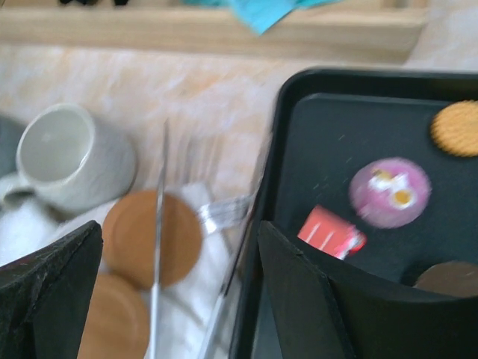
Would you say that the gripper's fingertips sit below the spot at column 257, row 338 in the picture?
No.
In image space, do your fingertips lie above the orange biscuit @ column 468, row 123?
No.
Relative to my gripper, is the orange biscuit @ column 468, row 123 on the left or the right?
It's right for the orange biscuit @ column 468, row 123.
